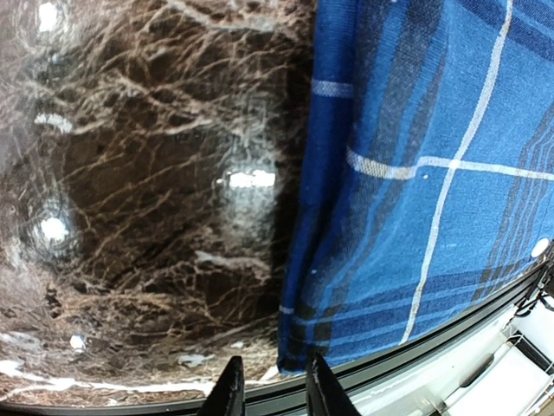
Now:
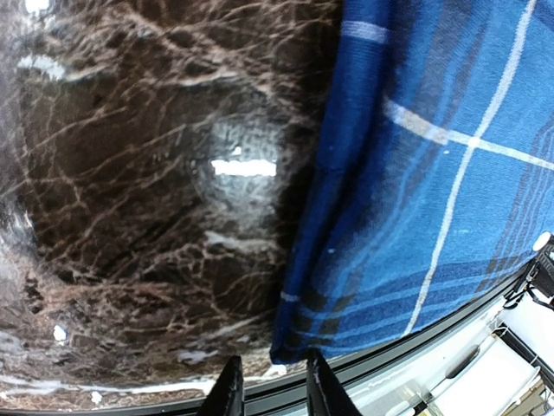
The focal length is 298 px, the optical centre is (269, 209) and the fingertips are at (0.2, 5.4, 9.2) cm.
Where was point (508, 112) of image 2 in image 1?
[488, 133]
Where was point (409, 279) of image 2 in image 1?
[399, 291]
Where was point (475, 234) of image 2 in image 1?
[464, 247]
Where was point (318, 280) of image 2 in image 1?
[307, 295]
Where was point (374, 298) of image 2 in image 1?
[363, 308]
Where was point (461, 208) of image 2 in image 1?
[447, 224]
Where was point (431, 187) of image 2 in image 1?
[413, 209]
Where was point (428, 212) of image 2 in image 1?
[413, 231]
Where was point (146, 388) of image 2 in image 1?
[151, 387]
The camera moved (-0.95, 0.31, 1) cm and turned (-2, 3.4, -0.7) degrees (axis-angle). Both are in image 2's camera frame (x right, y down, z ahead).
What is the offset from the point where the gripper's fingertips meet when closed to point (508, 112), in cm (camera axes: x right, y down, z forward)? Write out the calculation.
In image 1: (488, 133)
Lens distortion: too large to triangulate
Depth ≈ 7.4 cm
Right of the camera ≈ 8.1 cm
Down from the camera ≈ -3.3 cm
Offset = (right, down, depth) − fingertips = (8.1, -3.3, 7.4) − (0.2, 5.4, 9.2) = (7.9, -8.7, -1.8) cm
Is that point where the fingertips would close? no
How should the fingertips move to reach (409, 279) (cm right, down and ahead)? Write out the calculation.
In image 1: (399, 291)
Lens distortion: too large to triangulate
Depth ≈ 9.6 cm
Right of the camera ≈ 5.0 cm
Down from the camera ≈ 2.5 cm
Offset = (right, down, depth) − fingertips = (5.0, 2.5, 9.6) − (0.2, 5.4, 9.2) = (4.8, -2.9, 0.4) cm
Is that point where the fingertips would close? no
